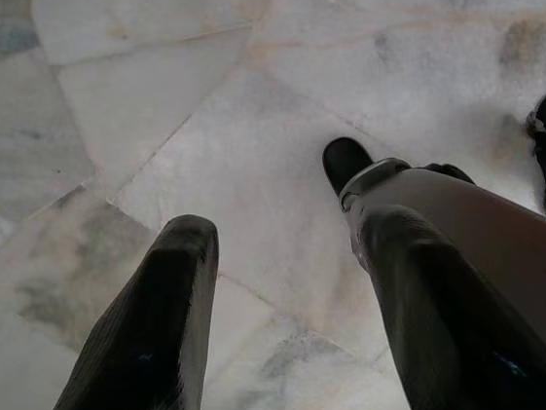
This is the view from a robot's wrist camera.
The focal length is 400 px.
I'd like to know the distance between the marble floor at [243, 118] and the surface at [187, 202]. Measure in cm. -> 16.8 centimetres
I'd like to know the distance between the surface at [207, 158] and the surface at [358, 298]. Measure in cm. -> 33.8 centimetres
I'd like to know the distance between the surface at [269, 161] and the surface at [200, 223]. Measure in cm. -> 54.8 centimetres
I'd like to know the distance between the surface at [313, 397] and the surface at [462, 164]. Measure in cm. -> 47.0 centimetres
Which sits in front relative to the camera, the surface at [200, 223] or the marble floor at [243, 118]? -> The surface at [200, 223] is nearer.
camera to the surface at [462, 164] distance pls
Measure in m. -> Maybe 0.611 metres.
